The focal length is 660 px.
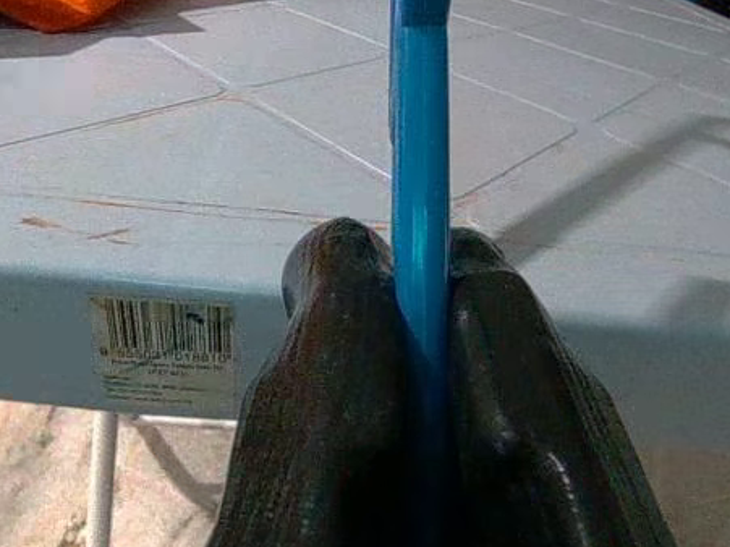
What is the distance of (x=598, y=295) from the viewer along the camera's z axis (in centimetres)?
16.2

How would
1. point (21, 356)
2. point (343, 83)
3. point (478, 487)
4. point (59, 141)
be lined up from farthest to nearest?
point (343, 83), point (59, 141), point (21, 356), point (478, 487)

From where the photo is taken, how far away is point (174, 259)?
0.151 meters

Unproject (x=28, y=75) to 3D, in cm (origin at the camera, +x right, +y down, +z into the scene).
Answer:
(-12.7, -7.5, 24.0)

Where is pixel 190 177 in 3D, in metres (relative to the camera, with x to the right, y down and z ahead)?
(-0.050, -0.028, 0.186)

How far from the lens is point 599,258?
17.8 cm

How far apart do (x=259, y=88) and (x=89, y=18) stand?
0.106 metres

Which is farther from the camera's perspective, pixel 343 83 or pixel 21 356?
pixel 343 83

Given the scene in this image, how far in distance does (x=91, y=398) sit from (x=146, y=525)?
0.869 metres

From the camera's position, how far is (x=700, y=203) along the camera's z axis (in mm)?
218

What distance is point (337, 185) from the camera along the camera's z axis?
194mm

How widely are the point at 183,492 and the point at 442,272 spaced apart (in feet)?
3.262

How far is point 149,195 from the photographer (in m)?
0.175

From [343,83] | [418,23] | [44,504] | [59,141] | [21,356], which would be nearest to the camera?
[418,23]

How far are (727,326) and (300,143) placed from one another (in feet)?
0.444

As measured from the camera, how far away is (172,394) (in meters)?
0.150

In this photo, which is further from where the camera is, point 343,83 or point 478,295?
point 343,83

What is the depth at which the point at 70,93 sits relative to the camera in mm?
231

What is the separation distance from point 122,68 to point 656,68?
30.0 centimetres

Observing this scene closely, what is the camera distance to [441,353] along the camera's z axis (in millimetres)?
72

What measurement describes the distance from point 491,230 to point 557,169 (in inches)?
2.41

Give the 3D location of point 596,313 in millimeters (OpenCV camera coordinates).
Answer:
(54, 9, 155)

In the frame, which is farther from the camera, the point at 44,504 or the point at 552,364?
the point at 44,504
